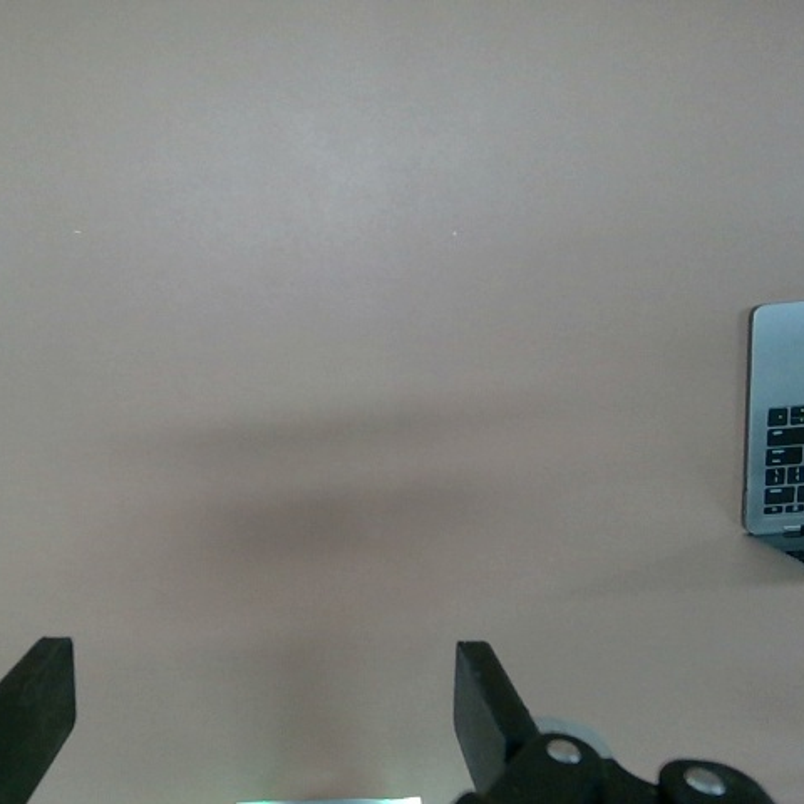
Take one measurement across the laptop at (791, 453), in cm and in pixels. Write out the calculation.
Physical span: about 23.3 cm
Edges: (791, 302), (791, 555)
Apparent span = 555 - 302 = 253 px
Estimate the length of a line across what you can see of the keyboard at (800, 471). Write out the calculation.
Physical span: about 9.9 cm
Edges: (800, 406), (800, 511)
Apparent span = 511 - 406 = 105 px
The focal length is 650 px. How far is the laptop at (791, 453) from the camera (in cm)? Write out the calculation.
Depth = focal length * physical span / apparent span = 650 * 23.3 / 253 = 59.9 cm
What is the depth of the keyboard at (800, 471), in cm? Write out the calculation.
Depth = focal length * physical span / apparent span = 650 * 9.9 / 105 = 61.3 cm
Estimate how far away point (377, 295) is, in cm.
57.0
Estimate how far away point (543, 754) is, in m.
0.104
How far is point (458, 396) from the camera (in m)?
0.585
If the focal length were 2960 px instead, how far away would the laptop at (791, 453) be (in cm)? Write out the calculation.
Depth = focal length * physical span / apparent span = 2960 * 23.3 / 253 = 272.6 cm
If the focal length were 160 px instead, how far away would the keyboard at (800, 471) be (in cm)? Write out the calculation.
Depth = focal length * physical span / apparent span = 160 * 9.9 / 105 = 15.1 cm
